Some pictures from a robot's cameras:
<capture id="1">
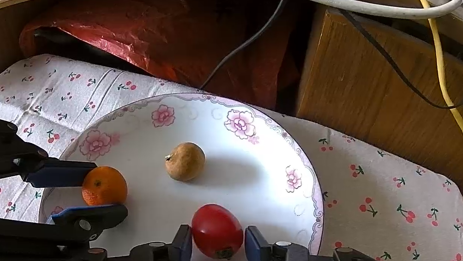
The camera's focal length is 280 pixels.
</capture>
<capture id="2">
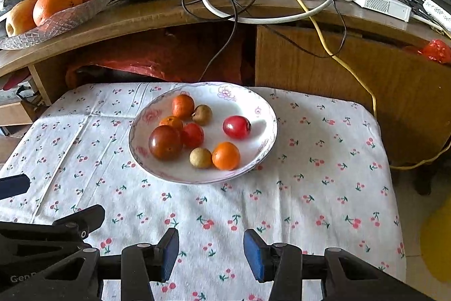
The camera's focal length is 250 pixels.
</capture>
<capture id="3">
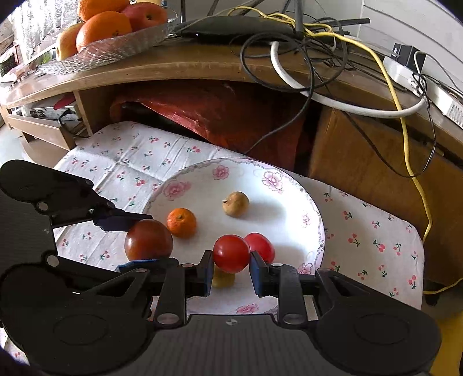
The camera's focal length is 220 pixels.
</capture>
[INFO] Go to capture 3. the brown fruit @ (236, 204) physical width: 30 mm
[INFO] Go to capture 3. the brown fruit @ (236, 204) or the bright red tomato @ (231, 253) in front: The bright red tomato
